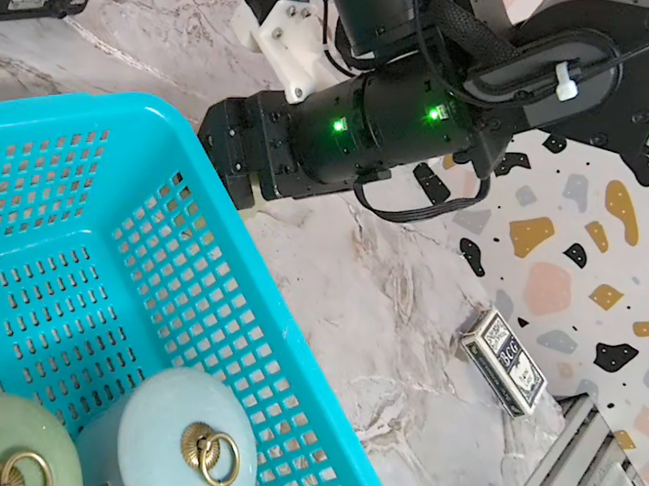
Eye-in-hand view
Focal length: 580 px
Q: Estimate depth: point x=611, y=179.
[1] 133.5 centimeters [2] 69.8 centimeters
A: [2]
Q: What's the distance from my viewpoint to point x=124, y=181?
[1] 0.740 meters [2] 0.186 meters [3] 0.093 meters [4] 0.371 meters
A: [4]
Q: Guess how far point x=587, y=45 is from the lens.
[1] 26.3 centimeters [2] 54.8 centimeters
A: [1]
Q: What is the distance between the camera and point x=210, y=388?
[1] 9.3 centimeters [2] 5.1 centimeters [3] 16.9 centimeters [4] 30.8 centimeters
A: [4]
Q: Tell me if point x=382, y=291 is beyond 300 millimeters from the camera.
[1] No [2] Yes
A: [2]
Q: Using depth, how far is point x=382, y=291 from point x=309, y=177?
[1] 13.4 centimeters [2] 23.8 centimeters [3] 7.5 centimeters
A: [2]
